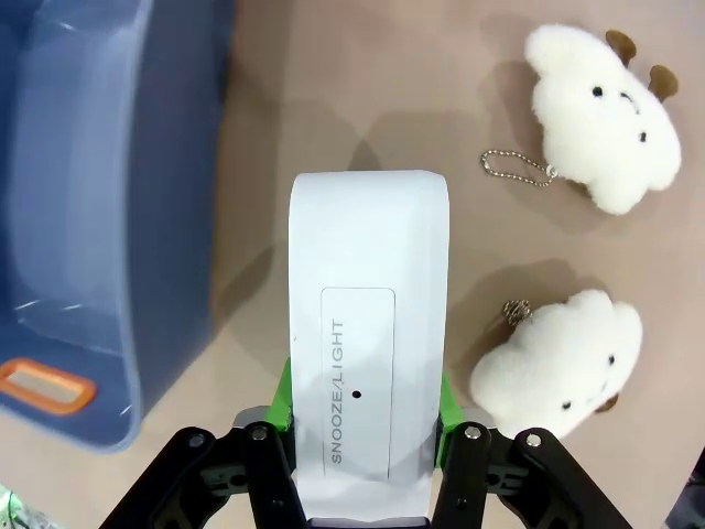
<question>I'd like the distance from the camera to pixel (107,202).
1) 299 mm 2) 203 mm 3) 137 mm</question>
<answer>2)</answer>
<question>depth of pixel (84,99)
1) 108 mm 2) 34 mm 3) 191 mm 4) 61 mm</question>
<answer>3)</answer>
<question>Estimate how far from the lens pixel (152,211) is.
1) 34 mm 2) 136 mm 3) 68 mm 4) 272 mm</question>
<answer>2)</answer>
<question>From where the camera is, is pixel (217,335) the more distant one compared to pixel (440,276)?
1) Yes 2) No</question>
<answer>1)</answer>
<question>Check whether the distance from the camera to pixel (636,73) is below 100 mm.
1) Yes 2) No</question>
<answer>2)</answer>
